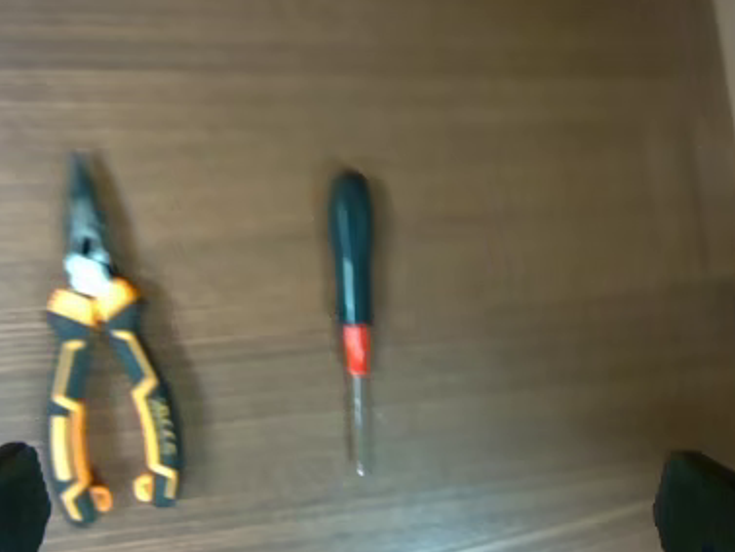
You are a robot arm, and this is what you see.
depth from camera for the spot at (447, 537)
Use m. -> Close to 0.329 meters.
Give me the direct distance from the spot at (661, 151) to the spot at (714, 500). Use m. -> About 0.335 meters, straight-line.
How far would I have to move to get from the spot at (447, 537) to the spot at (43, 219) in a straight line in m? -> 0.251 meters or so.
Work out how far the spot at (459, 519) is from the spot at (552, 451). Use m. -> Best guess: 0.063 meters.
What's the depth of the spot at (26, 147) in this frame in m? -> The spot at (26, 147) sits about 0.285 meters away.
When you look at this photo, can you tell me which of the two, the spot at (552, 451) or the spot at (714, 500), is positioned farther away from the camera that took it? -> I'd go with the spot at (552, 451).
